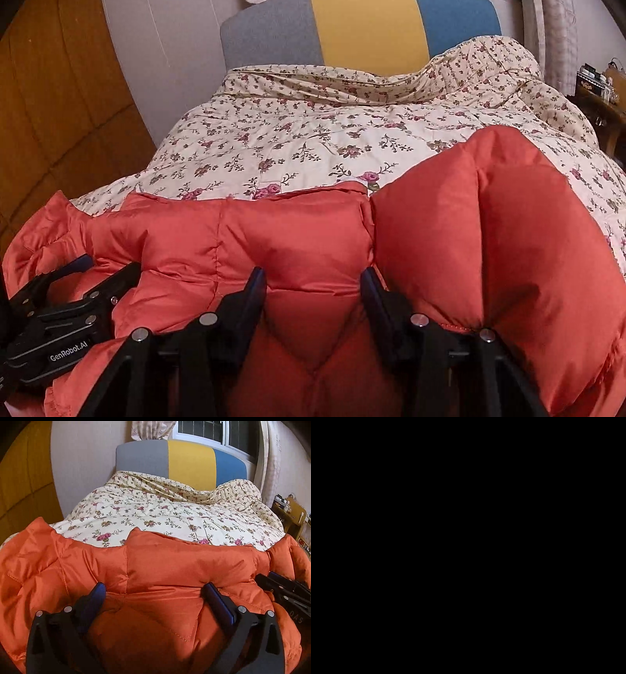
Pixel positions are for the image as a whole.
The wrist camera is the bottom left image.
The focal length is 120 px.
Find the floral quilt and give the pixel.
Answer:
(156,514)

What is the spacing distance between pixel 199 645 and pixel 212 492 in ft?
2.90

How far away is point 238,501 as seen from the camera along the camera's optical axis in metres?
0.76

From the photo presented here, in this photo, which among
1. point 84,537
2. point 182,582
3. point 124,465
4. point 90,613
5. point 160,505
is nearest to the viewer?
point 90,613

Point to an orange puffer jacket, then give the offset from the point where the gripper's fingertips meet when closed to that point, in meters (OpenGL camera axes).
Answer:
(159, 565), offset (0.004, 0.023, 0.027)

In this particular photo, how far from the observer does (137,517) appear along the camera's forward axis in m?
0.30

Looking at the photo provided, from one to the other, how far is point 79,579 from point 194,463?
3.138 feet

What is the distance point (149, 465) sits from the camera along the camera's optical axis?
0.69 meters

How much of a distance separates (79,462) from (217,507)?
4.572 ft

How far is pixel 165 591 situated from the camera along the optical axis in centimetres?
9.9

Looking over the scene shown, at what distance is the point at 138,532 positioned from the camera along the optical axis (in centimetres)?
14.8

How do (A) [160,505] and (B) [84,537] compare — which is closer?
(B) [84,537]

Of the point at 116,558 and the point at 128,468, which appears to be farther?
the point at 128,468

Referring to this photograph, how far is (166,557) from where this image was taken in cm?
10.6

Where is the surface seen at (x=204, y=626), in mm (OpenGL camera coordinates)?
(37, -57, -73)

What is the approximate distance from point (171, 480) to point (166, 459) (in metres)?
0.17

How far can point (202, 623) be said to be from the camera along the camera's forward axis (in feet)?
0.25

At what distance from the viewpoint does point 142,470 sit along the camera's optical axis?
70.6 cm

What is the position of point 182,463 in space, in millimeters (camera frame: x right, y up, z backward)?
(199, 633, -680)
